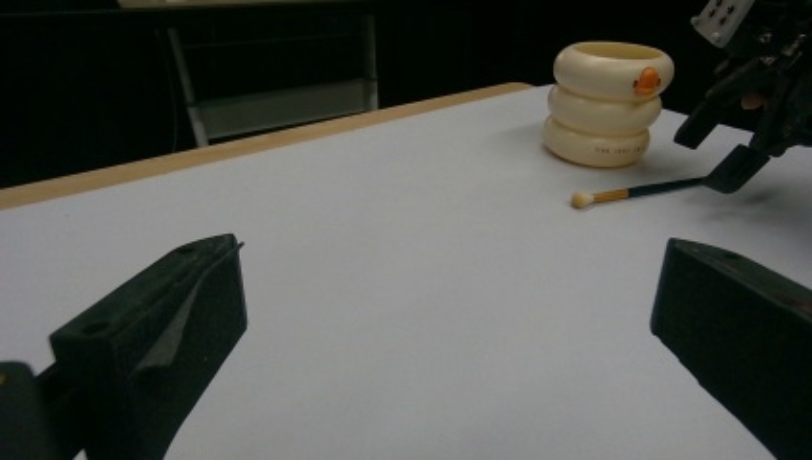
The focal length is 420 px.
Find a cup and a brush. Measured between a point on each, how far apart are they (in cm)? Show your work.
Cup: at (613, 75), depth: about 35.1 cm
Brush: at (585, 198), depth: about 34.1 cm
Offset in the image plane: about 10.9 cm
Depth offset = 35.1 - 34.1 = 1.0 cm
Total distance = sqrt(offset in the image plane^2 + depth offset^2) = sqrt(10.9^2 + 1.0^2) = 10.9 cm
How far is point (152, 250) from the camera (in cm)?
29.0
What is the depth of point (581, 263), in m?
0.28
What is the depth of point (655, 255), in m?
0.29
